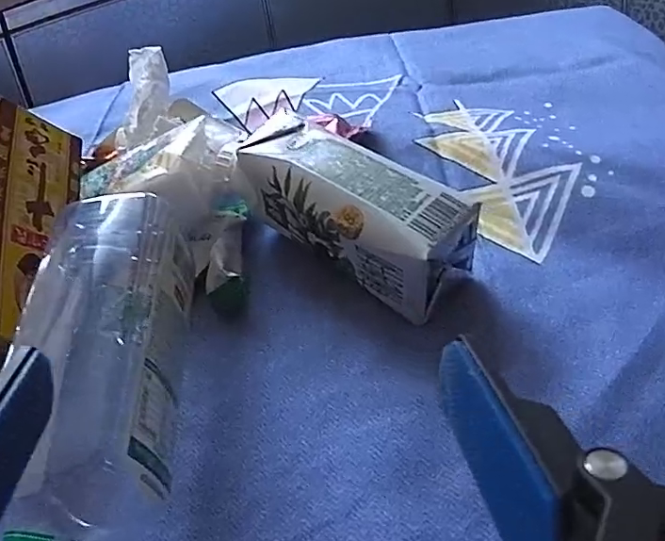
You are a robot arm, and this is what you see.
Query: Tell me if the spot at <477, 308> is farther away than the spot at <512, 438>. True or false?
Result: True.
Query: Which is closer to the camera if you compare the spot at <141, 462> and the spot at <616, 169>? Tell me briefly.
Result: the spot at <141, 462>
Query: Depth of the spot at <616, 90> from the viewer? Tell me briefly.
Result: Approximately 36 centimetres.
Query: the depth at the spot at <308, 433>? Tell me briefly.
Result: The spot at <308, 433> sits about 22 centimetres away.
Query: For this image, determine the depth of the spot at <309, 508>. Tell me briefly.
Result: Approximately 20 centimetres.
